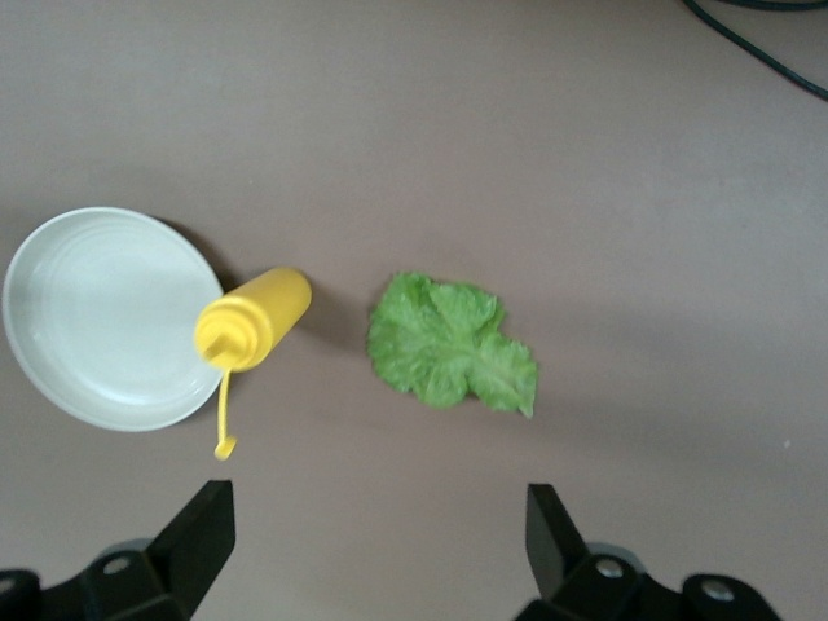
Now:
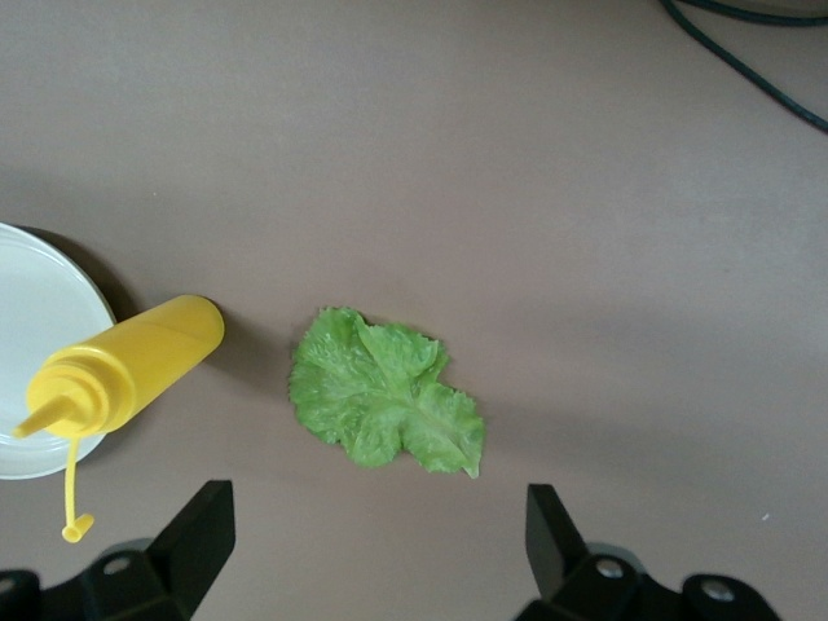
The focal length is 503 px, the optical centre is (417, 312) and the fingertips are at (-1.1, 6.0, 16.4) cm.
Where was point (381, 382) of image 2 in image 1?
[447, 335]
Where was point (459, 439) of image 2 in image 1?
[516, 383]
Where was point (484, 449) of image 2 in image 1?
[537, 391]
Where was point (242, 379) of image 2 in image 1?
[326, 339]
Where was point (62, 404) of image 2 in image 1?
[224, 340]
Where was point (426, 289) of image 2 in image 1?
[484, 253]
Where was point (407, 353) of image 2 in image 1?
[471, 307]
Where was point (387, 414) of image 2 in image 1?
[455, 362]
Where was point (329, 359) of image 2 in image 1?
[404, 316]
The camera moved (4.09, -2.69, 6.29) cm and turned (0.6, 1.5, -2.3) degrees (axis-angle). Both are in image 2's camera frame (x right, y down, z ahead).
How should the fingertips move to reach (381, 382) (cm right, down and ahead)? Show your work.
Match in image 1: (447, 335)
Lens distortion: small
With the camera's turn undone = (447, 335) rotated by (-0.6, -1.5, 2.3) degrees = (433, 341)
Disparity in x = 433 − 381 = 52 px
Pixels from centre = 433 − 417 = 16 px
Depth = (focal length × move right − pixels from centre × move ahead) / disparity = (503 × 4.09 − 16 × 6.29) / 52 = (2057.27 − 100.64) / 52 = 1956.63 / 52 = 37.6 cm
Right of the camera = (x − centre x) × depth / focal length = (381 − 417) × 37.6 / 503 = -2.7 cm
Down from the camera = (y − centre y) × depth / focal length = (382 − 312) × 37.6 / 503 = 5.2 cm
Offset = (right, down, depth) − fingertips = (-2.7, 5.2, 37.6) − (-1.1, 6.0, 16.4) = (-1.6, -0.8, 21.2) cm
Between the fingers? no
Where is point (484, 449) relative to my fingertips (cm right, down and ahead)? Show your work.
Match in image 1: (537, 391)
Lens distortion: small
With the camera's turn undone = (537, 391) rotated by (-0.6, -1.5, 2.3) degrees = (520, 400)
Disparity in y = 400 − 449 = -49 px
Pixels from centre = 400 − 312 = 88 px
Depth = (focal length × move down − pixels from centre × move ahead) / disparity = (503 × (-2.69) − 88 × 6.29) / (-49) = (-1353.07 − 553.52) / (-49) = -1906.59 / (-49) = 38.9 cm
Right of the camera = (x − centre x) × depth / focal length = (484 − 417) × 38.9 / 503 = 5.2 cm
Down from the camera = (y − centre y) × depth / focal length = (449 − 312) × 38.9 / 503 = 10.6 cm
Offset = (right, down, depth) − fingertips = (5.2, 10.6, 38.9) − (-1.1, 6.0, 16.4) = (6.3, 4.6, 22.5) cm
Between the fingers? no
